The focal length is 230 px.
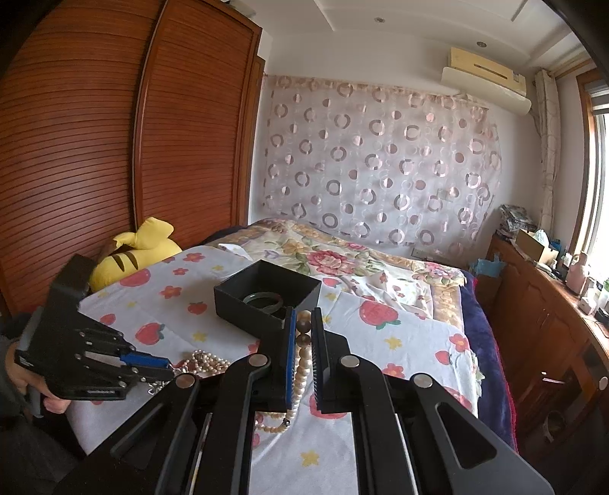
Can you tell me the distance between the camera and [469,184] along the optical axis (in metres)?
1.585

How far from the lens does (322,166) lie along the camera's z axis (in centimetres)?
207.0

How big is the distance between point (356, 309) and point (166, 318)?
0.339m

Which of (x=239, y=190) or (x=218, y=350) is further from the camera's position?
(x=239, y=190)

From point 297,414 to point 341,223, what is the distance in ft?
6.801

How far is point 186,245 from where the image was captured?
3.758ft

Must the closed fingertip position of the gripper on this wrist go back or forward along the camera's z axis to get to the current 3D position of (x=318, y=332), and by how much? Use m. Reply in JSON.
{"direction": "back", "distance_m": 0.036}

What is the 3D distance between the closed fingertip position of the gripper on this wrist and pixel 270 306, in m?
0.255

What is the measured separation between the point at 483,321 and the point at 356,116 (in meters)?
1.862

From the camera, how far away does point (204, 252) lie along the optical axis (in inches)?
22.48

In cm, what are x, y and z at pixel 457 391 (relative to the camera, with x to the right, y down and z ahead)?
(22.5, 19.7, 24.6)

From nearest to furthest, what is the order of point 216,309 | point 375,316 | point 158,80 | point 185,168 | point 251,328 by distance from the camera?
1. point 251,328
2. point 216,309
3. point 375,316
4. point 158,80
5. point 185,168

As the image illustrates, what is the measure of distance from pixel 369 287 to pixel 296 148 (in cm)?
164.4

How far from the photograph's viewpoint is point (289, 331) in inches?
3.64

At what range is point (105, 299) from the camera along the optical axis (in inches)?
12.91

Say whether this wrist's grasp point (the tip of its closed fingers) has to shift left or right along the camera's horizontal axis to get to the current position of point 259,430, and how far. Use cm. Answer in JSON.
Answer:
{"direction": "left", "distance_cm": 4.8}

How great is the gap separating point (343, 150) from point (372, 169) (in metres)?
0.318

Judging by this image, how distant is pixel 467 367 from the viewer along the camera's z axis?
0.286 metres

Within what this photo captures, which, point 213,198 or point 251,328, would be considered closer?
point 251,328

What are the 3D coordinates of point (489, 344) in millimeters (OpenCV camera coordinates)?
(752, 352, 675)

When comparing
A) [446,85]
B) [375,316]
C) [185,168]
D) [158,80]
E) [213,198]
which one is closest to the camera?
[375,316]

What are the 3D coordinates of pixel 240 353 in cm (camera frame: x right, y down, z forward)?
(-8.7, 13.4, 30.0)

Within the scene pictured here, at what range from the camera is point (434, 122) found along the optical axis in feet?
5.032

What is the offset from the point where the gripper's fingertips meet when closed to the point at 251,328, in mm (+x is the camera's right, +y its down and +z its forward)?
(-77, 68, 198)

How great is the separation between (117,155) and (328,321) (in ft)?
3.130

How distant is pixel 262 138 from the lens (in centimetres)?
217.0

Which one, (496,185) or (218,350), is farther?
(496,185)
